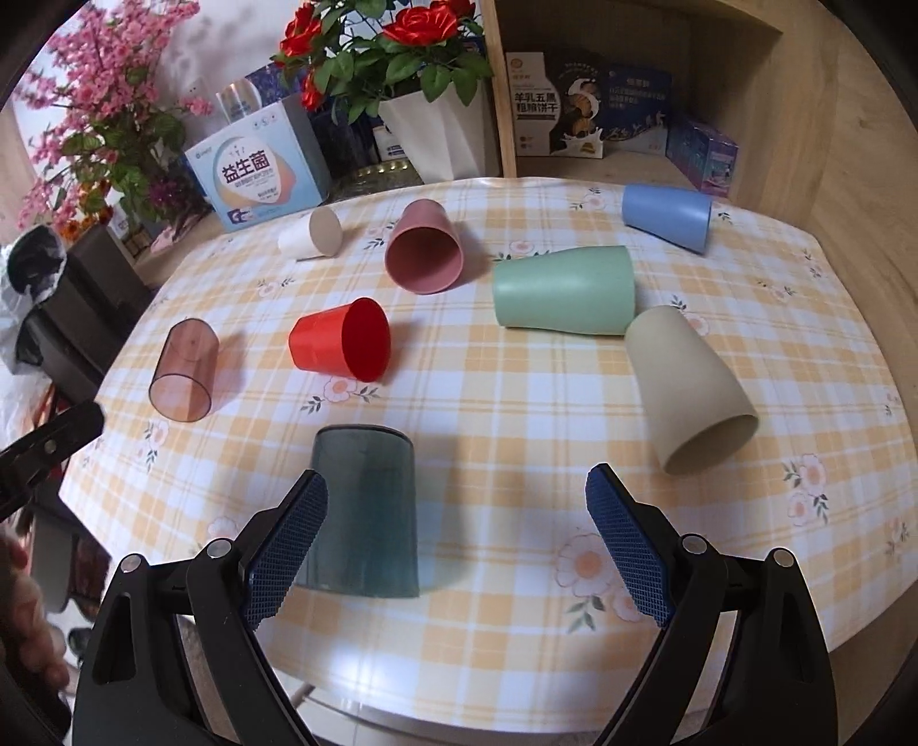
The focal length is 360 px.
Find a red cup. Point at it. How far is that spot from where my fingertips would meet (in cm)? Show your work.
Where the fingertips would meet: pixel (455, 479), depth ~ 12.9 cm
Red cup: pixel (341, 339), depth ~ 23.7 cm
Ahead = object depth - fingertip depth = 23.7 - 12.9 = 10.8 cm
Right of the fingertips ~ -7.8 cm
Down from the fingertips ~ -6.6 cm
Straight-line distance = sqrt(ahead**2 + right**2 + down**2) = sqrt(10.8**2 + (-7.8)**2 + (-6.6)**2) = 14.9 cm
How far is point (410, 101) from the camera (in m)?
0.350
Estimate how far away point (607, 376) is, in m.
0.252
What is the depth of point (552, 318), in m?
0.258
